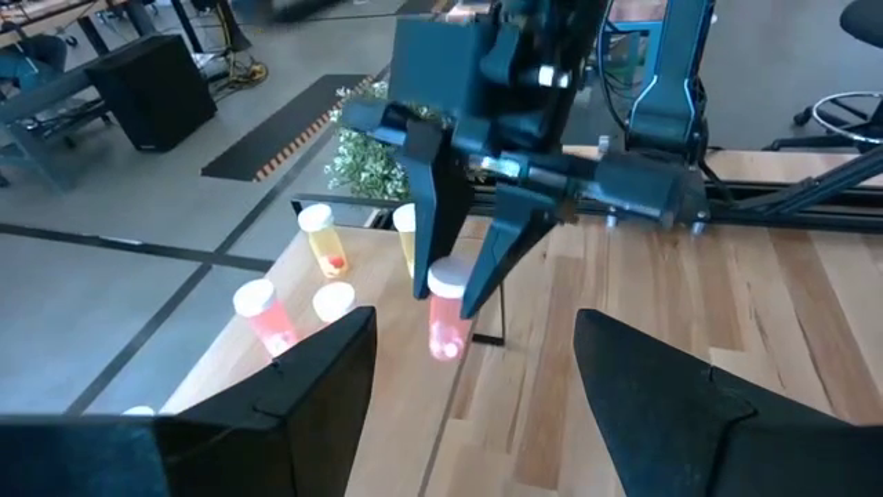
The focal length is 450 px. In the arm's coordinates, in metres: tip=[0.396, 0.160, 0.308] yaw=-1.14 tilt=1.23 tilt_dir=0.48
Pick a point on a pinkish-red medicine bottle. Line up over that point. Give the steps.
Pinkish-red medicine bottle: at (444, 329)
Where the gripper would land: below the picture
Error right in the picture: about -0.026 m
Error up in the picture: about 0.097 m
Picture right, in the arm's axes = (cos(yaw), sin(yaw)) = (cos(-1.14), sin(-1.14)) = (0.418, -0.909)
Picture up, in the arm's axes = (-sin(yaw), cos(yaw)) = (0.909, 0.418)
Move = error right * picture right + error up * picture up = -0.026 * (0.418, -0.909) + 0.097 * (0.909, 0.418) = (0.077, 0.064) m
Target = tip + move = (0.396, 0.160) + (0.077, 0.064) = (0.473, 0.224) m
Distance to move = sqrt(0.077^2 + 0.064^2) = 0.100 m
Lined up already (within 0.02 m)? 0.100 >= 0.02, so no
